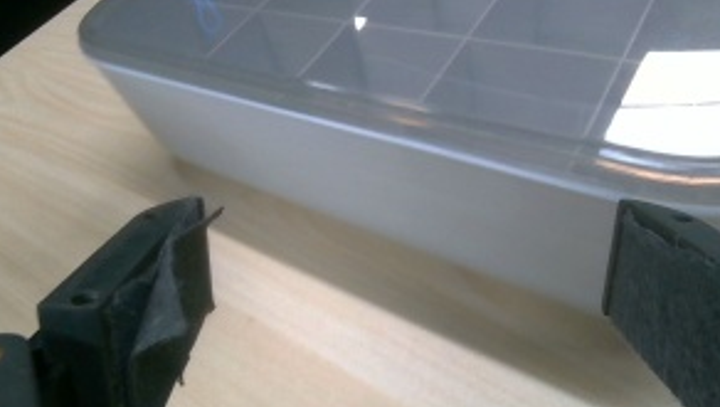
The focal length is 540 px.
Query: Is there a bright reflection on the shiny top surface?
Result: Yes, a bright white reflection shows on the right side of it.
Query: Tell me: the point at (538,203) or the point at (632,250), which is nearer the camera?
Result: The point at (632,250)
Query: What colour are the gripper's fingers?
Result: Black or dark grey
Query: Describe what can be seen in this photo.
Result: A pale box-like container with a shiny, see-through top sits on a light wood-grain surface. Two dark gripper fingers reach in from the lower left and the right. Light lines form a grid on the top, and bright light reflects off it.
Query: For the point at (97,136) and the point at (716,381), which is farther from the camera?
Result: The point at (97,136)
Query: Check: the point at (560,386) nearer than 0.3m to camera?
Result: Yes
